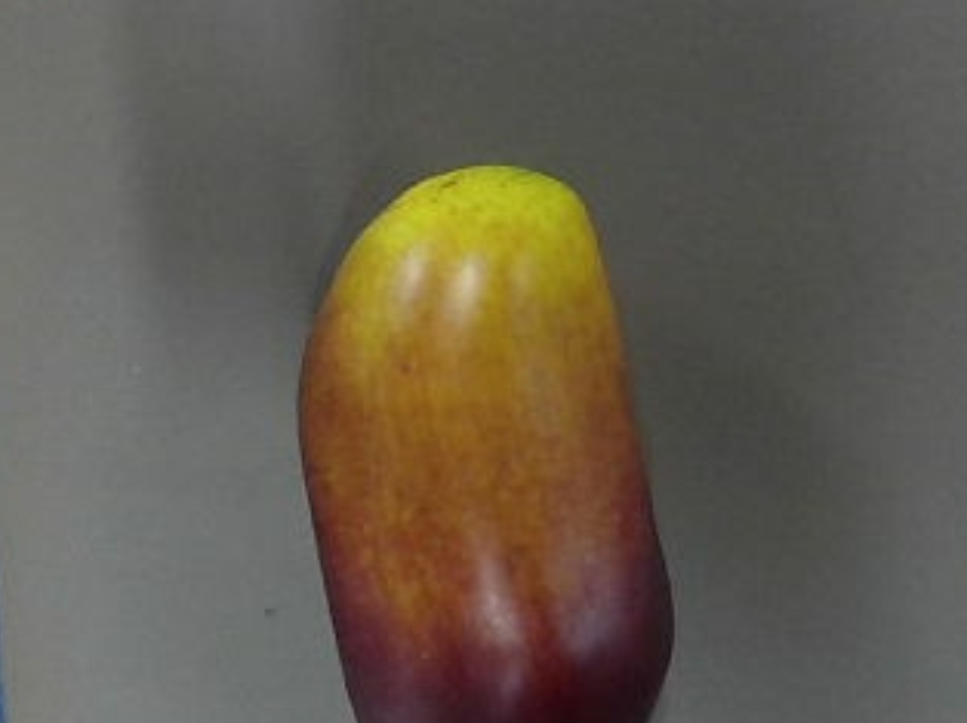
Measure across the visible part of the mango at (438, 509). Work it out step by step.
Physical span: about 6.4 cm
Opposite edges: (314, 532), (644, 471)
Span in the image = sqrt((644 - 314)^2 + (532 - 471)^2) = 336 px
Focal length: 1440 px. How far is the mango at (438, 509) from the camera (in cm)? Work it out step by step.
Distance from the camera = focal length * physical span / span in the image = 1440 * 6.4 / 336 = 27.4 cm
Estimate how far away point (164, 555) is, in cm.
31.3
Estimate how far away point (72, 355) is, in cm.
30.6
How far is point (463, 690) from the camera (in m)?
0.26
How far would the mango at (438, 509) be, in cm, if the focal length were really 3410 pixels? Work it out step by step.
Distance from the camera = focal length * physical span / span in the image = 3410 * 6.4 / 336 = 65.0 cm
